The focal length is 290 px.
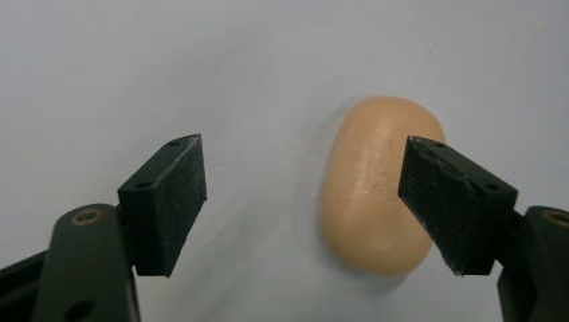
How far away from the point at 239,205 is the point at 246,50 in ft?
0.33

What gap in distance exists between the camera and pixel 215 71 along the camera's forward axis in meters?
0.18

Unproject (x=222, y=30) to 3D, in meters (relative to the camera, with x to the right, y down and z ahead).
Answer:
(-0.040, -0.085, 0.190)

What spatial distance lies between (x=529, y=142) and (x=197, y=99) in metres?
0.20

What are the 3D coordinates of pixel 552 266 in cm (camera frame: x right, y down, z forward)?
(5.1, 2.0, 5.5)

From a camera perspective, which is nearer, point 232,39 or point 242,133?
point 242,133

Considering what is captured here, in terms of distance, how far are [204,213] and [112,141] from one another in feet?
0.23

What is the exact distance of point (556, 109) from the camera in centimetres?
18.0

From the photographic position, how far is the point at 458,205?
0.08 m

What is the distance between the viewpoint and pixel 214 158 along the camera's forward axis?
0.532ft

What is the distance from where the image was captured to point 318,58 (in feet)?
0.61

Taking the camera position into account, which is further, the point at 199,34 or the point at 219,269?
the point at 199,34

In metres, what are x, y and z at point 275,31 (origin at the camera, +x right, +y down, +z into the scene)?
(-0.005, -0.085, 0.191)

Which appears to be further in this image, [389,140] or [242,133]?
[242,133]

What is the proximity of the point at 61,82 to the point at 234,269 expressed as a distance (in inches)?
6.00

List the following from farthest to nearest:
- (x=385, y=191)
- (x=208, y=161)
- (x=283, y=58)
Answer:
(x=283, y=58)
(x=208, y=161)
(x=385, y=191)

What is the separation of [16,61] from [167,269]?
19.0 cm

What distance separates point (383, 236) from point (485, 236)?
60 mm

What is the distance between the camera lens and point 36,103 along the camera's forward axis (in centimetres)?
16.9

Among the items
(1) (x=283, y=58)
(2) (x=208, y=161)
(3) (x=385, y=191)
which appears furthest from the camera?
(1) (x=283, y=58)

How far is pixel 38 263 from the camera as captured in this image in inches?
2.53

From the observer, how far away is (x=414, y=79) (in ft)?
0.60

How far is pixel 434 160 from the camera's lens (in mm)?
87
